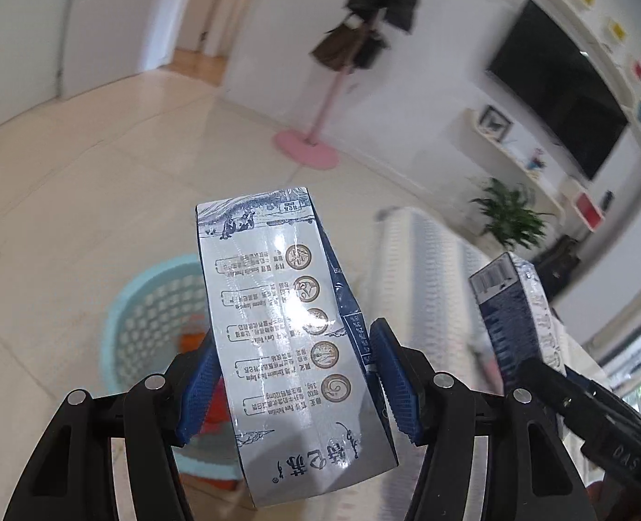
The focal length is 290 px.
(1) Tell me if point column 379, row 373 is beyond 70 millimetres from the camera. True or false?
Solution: true
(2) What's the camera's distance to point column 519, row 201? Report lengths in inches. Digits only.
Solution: 54.7
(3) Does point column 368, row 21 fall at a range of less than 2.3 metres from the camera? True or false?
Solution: true
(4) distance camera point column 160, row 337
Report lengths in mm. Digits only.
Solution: 371
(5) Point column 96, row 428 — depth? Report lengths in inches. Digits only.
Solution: 1.9
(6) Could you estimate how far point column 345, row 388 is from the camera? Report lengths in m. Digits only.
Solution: 0.097
